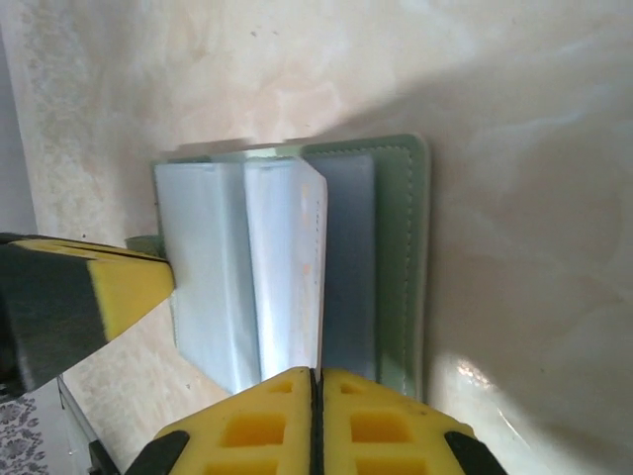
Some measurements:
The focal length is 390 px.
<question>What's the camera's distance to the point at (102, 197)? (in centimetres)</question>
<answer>29.1</answer>
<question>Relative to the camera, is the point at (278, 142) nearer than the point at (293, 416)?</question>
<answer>no</answer>
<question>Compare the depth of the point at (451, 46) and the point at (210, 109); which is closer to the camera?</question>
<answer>point at (451, 46)</answer>
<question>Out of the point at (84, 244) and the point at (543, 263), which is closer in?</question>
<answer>point at (543, 263)</answer>
